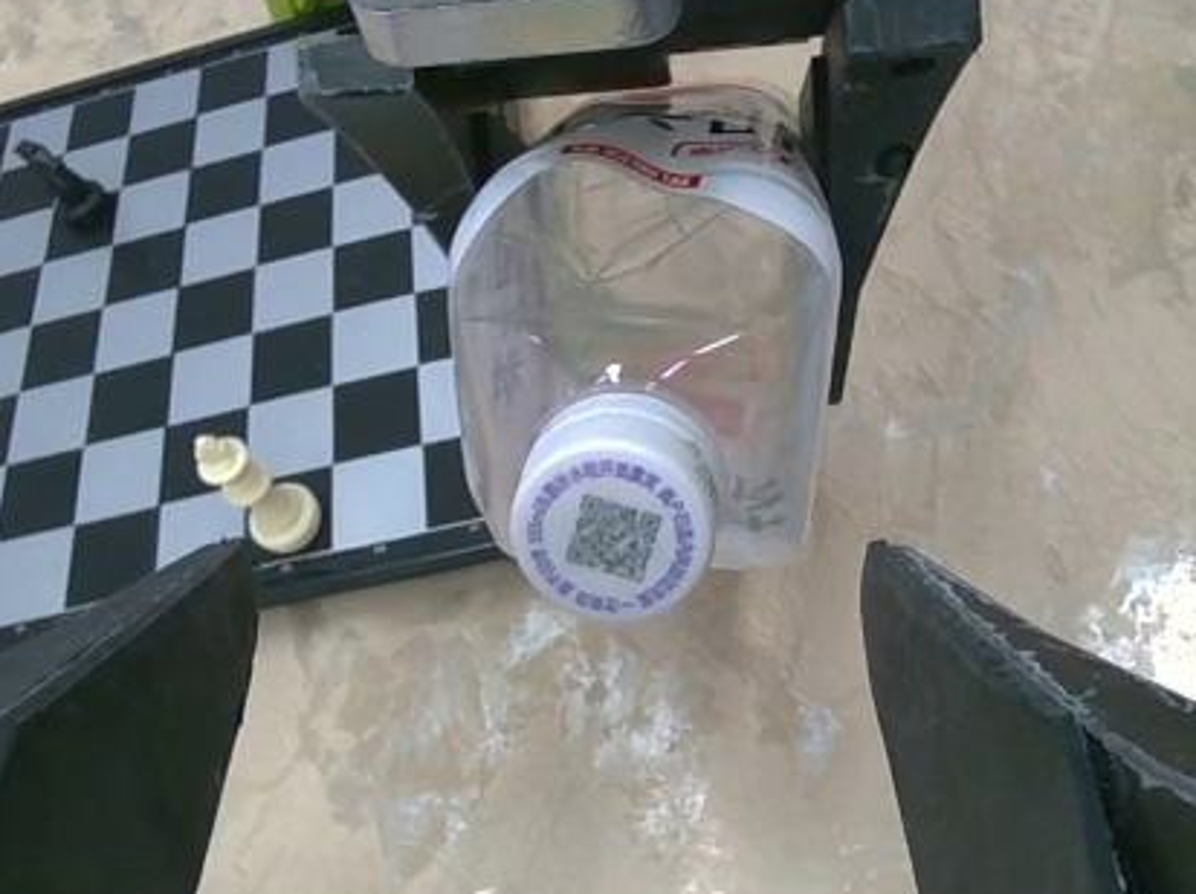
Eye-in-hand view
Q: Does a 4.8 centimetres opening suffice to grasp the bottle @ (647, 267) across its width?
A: No.
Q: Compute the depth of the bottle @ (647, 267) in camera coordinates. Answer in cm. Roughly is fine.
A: Looks like 19 centimetres.
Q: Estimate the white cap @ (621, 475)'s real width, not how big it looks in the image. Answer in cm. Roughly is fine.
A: 3 centimetres, roughly.
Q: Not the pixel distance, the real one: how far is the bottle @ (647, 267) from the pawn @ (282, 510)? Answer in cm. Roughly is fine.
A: Best guess: 25 centimetres.
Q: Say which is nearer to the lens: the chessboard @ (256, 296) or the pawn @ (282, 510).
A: It looks like the pawn is nearer.
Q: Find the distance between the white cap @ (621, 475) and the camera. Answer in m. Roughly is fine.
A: Estimated at 0.15 metres.
